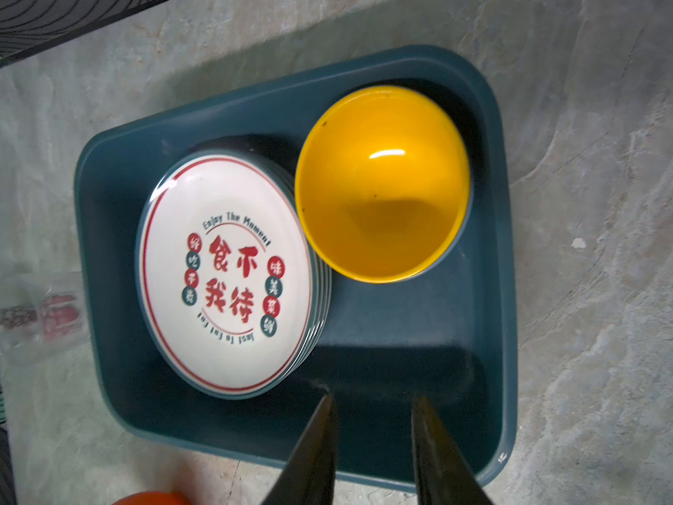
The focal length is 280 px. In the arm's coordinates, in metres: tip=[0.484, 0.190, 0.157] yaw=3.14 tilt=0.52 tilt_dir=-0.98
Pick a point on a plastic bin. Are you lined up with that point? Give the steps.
Plastic bin: pixel (395, 341)
Going straight down, the gripper lands at: (424, 306)
Gap right in the image ≈ -0.025 m
Gap up in the image ≈ -0.030 m
Image right, in the arm's axes = (cos(yaw), sin(yaw)) = (cos(3.14), sin(3.14)) = (-1.000, 0.002)
Image up, in the arm's axes = (-sin(yaw), cos(yaw)) = (-0.002, -1.000)
Move = gap right × image right + gap up × image up = -0.025 × (-1.000, 0.002) + (-0.030) × (-0.002, -1.000) = (0.025, 0.030) m
New position = tip + move = (0.484, 0.190) + (0.025, 0.030) = (0.509, 0.220) m
Distance to move = √(0.025² + 0.030²) = 0.039 m
Lined up (within 0.02 m)? 0.039 ≥ 0.02, so no
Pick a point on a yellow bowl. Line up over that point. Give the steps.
Yellow bowl: pixel (382, 183)
Going straight down, the gripper lands at: (424, 306)
Gap right in the image ≈ -0.025 m
Gap up in the image ≈ 0.089 m
Image right, in the arm's axes = (cos(yaw), sin(yaw)) = (cos(3.14), sin(3.14)) = (-1.000, 0.002)
Image up, in the arm's axes = (-sin(yaw), cos(yaw)) = (-0.002, -1.000)
Move = gap right × image right + gap up × image up = -0.025 × (-1.000, 0.002) + 0.089 × (-0.002, -1.000) = (0.025, -0.089) m
New position = tip + move = (0.484, 0.190) + (0.025, -0.089) = (0.509, 0.101) m
Distance to move = √(0.025² + (-0.089)²) = 0.092 m
Lined up already (within 0.02 m)? 0.092 ≥ 0.02, so no
